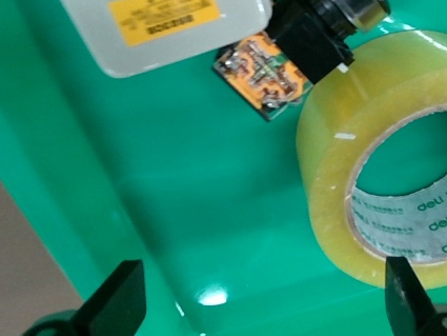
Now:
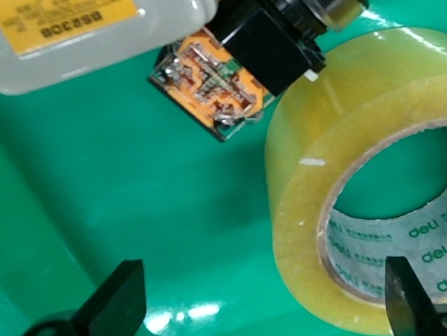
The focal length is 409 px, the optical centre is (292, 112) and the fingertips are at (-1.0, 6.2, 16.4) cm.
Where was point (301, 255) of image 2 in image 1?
[331, 215]
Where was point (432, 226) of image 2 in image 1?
[438, 202]
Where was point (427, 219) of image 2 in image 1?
[433, 196]
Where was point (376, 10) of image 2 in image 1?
[395, 15]
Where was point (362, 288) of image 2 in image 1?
[379, 247]
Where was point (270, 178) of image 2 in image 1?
[304, 152]
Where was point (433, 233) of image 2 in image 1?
[439, 207]
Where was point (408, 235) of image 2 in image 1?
[417, 209]
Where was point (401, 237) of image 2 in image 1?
[411, 211]
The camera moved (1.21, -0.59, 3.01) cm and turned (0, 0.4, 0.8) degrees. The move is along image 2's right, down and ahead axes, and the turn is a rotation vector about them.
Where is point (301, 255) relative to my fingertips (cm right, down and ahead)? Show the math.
In image 1: (331, 215)
Lens distortion: small
Without the rotation = (331, 215) rotated by (0, -0.4, -0.8) degrees = (330, 214)
Parallax in y = 214 - 255 = -41 px
Pixels from centre = 214 - 112 = 102 px
Depth = (focal length × move down - pixels from centre × move ahead) / parallax = (409 × (-0.59) - 102 × 3.01) / (-41) = (-241.31 - 307.02) / (-41) = -548.33 / (-41) = 13.4 cm
Right of the camera = (x - centre x) × depth / focal length = (301 - 292) × 13.4 / 409 = 0.3 cm
Down from the camera = (y - centre y) × depth / focal length = (255 - 112) × 13.4 / 409 = 4.7 cm
Offset = (right, down, depth) - fingertips = (0.3, 4.7, 13.4) - (-1.0, 6.2, 16.4) = (1.3, -1.5, -3.0) cm
Would closing now pinch that exact spot? maybe
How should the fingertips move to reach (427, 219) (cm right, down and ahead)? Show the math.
In image 1: (433, 196)
Lens distortion: small
Without the rotation = (433, 196) rotated by (0, -0.4, -0.8) degrees = (431, 194)
Parallax in y = 194 - 219 = -25 px
Pixels from centre = 194 - 112 = 82 px
Depth = (focal length × move down - pixels from centre × move ahead) / parallax = (409 × (-0.59) - 82 × 3.01) / (-25) = (-241.31 - 246.82) / (-25) = -488.13 / (-25) = 19.5 cm
Right of the camera = (x - centre x) × depth / focal length = (427 - 292) × 19.5 / 409 = 6.4 cm
Down from the camera = (y - centre y) × depth / focal length = (219 - 112) × 19.5 / 409 = 5.1 cm
Offset = (right, down, depth) - fingertips = (6.4, 5.1, 19.5) - (-1.0, 6.2, 16.4) = (7.4, -1.1, 3.1) cm
Would closing now pinch that exact spot? no
